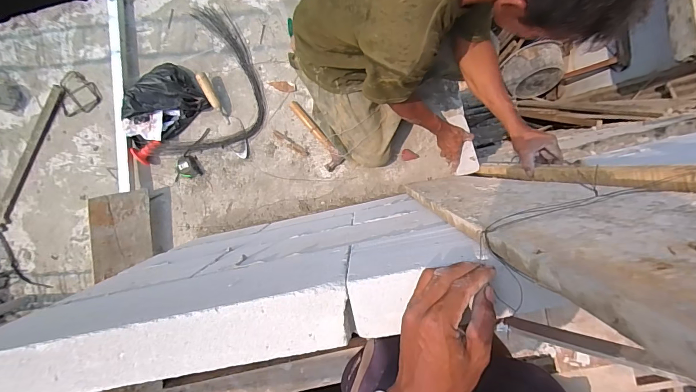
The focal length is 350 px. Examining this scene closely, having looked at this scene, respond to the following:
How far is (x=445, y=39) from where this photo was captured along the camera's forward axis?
2.848ft

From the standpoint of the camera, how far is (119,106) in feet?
3.84

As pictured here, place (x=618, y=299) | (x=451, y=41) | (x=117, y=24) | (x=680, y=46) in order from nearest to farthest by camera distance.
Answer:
(x=618, y=299), (x=451, y=41), (x=117, y=24), (x=680, y=46)

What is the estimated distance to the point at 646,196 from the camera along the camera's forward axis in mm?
373

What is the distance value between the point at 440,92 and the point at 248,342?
40.85 inches

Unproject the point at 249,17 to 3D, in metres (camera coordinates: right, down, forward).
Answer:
(-0.347, -0.626, 1.189)

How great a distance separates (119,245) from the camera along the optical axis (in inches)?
43.05

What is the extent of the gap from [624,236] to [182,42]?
1.35 m

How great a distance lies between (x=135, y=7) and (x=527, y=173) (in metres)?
1.38

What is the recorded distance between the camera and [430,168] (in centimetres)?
122.0

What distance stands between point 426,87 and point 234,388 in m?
1.24

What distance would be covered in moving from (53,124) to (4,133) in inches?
7.94

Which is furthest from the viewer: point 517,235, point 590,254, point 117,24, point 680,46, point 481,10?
point 680,46

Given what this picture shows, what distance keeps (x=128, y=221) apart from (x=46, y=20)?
823 mm

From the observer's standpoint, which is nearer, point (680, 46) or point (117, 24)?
point (117, 24)

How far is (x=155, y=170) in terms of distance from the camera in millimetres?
1220

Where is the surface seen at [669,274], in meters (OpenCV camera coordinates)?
(0.187, 0.046, 0.214)

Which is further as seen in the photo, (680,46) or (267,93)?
(680,46)

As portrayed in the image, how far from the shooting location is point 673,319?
17.1 cm

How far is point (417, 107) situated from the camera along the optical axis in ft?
3.07

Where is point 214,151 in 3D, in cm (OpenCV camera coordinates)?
(-48.3, -15.8, 122.4)

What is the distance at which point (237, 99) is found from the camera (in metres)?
1.20

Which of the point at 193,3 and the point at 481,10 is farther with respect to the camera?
the point at 193,3
